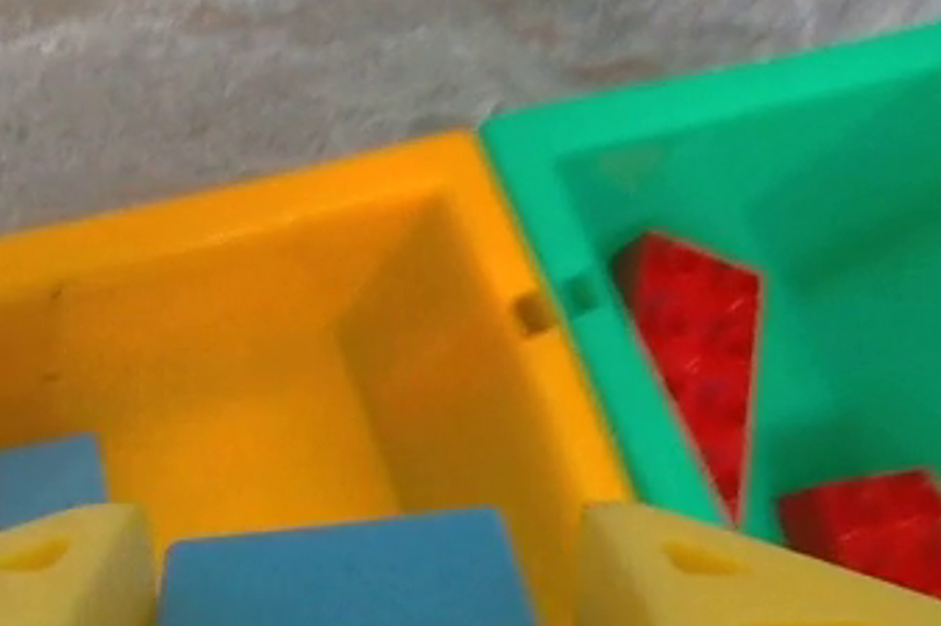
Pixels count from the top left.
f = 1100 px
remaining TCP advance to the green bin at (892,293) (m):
0.149
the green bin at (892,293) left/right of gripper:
right
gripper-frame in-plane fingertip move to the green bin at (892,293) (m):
0.125 to the right, 0.068 down
